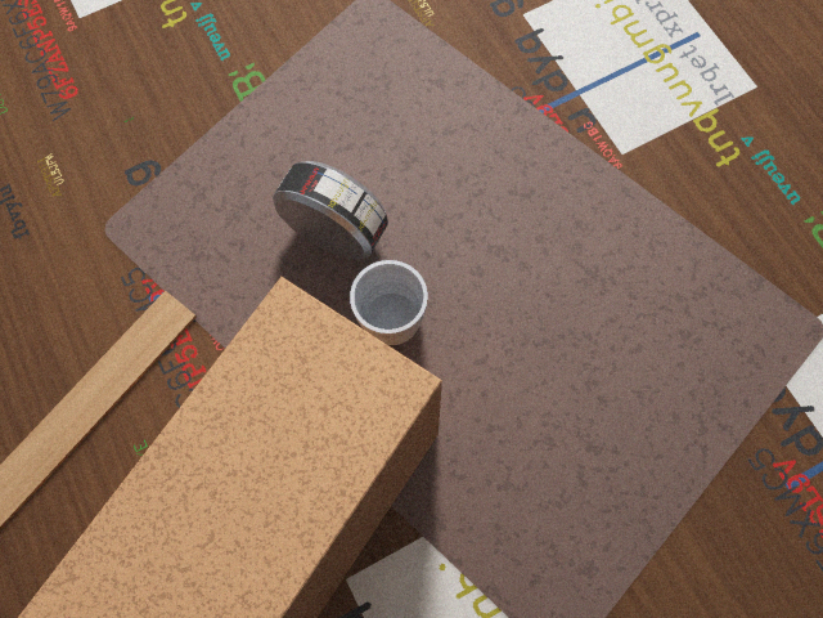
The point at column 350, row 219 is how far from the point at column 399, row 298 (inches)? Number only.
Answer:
3.4
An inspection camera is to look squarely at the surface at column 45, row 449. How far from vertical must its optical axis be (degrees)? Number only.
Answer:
0
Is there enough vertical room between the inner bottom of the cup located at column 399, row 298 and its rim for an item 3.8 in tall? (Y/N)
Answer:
N
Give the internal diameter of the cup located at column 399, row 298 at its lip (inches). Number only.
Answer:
2.0
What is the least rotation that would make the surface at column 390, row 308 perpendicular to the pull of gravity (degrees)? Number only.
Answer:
0
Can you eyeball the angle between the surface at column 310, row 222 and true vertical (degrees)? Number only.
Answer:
0
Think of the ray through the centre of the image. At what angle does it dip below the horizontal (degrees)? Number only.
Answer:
71
